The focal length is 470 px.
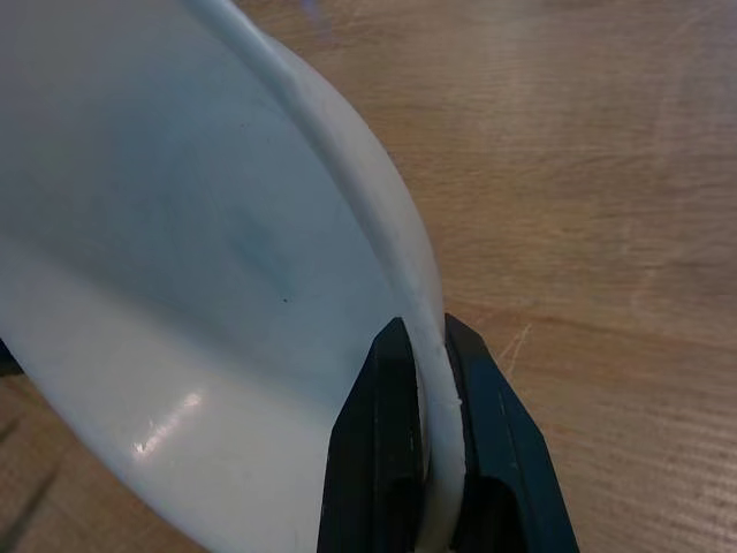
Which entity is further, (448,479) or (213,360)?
(213,360)

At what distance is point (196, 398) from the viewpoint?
15.6 centimetres

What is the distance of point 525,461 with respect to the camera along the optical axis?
65 mm

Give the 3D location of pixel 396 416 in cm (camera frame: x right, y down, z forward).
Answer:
(0.4, 2.1, 6.9)

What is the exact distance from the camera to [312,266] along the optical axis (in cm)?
12.6

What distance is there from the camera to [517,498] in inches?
2.40

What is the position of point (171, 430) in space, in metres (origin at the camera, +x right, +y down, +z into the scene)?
(-0.063, 0.051, 0.152)

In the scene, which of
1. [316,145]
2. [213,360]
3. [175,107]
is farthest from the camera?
[213,360]

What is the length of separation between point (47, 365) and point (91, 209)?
0.054 meters

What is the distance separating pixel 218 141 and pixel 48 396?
0.102 meters

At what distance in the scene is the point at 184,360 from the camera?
16.0 cm

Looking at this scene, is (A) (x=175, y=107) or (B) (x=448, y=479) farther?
(A) (x=175, y=107)

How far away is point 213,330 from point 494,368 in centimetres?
10.9

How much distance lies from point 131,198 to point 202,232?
0.023 metres

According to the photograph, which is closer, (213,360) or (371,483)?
(371,483)

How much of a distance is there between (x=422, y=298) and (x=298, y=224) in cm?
6.3

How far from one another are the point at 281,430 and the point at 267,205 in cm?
7.0

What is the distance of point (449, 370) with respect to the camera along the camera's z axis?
7.0cm

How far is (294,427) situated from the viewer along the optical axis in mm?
144

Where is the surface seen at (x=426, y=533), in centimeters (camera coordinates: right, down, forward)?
(0.9, 3.9, 7.0)

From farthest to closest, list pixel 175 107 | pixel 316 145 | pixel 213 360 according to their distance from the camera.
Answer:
pixel 213 360 > pixel 175 107 > pixel 316 145

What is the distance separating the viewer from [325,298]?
0.422 feet

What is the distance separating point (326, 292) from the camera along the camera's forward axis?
0.417 ft
